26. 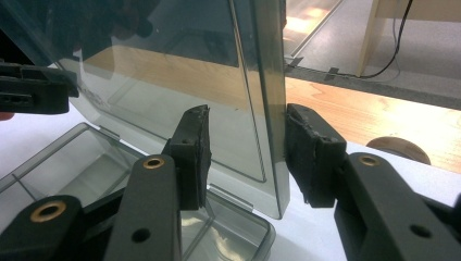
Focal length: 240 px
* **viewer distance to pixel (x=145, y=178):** 64mm.
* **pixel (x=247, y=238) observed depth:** 160mm.
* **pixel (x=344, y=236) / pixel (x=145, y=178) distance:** 61mm.
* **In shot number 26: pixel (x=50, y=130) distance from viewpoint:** 294mm.
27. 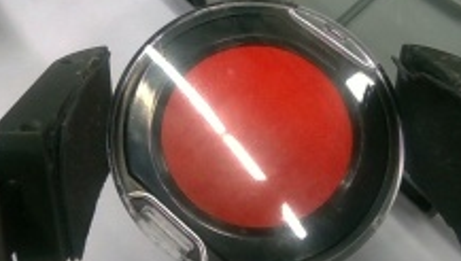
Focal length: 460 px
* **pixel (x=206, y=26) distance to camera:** 92mm.
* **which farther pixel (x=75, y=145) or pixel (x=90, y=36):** Pixel (x=90, y=36).
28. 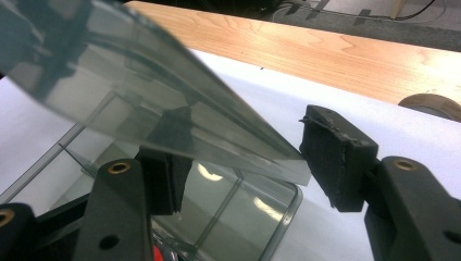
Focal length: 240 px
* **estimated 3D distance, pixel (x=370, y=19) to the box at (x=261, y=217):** 1472mm.
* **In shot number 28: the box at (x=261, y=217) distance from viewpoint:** 166mm.
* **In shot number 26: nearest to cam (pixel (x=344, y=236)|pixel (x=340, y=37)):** Pixel (x=344, y=236).
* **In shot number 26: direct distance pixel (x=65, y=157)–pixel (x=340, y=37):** 1903mm.
